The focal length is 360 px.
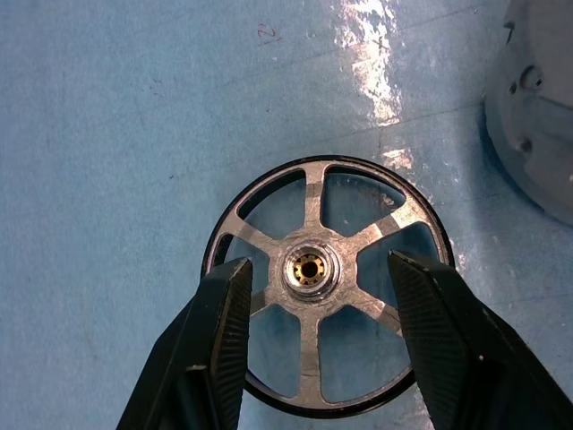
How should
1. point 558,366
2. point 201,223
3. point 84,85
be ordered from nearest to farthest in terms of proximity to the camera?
1. point 558,366
2. point 201,223
3. point 84,85

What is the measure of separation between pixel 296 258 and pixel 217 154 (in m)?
0.065

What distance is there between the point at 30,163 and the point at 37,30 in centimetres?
7.4

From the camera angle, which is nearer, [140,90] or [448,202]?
[448,202]

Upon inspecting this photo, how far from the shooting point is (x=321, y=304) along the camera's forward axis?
11.8 cm

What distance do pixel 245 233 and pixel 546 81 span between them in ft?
0.328

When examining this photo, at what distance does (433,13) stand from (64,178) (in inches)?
7.55

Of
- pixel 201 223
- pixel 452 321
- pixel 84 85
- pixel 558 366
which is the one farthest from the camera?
pixel 84 85

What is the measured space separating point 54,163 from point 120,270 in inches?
2.81

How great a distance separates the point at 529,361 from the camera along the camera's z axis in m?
0.063

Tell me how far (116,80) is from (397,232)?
6.03 inches

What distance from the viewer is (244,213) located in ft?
0.463

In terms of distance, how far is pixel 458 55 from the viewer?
0.430 ft

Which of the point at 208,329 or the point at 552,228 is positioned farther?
the point at 552,228

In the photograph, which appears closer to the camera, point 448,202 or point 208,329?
point 208,329

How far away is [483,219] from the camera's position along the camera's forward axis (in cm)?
12.7

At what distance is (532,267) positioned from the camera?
0.122 metres

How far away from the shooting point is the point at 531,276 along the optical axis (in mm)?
122

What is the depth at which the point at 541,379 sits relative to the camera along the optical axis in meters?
0.060

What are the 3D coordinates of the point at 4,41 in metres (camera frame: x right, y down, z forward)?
(-0.161, -0.101, 0.198)

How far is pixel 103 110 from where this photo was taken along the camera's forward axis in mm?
177

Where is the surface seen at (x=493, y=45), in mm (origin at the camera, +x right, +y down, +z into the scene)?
(76, -64, 128)

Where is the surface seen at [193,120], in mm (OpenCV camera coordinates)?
(-43, -45, 162)
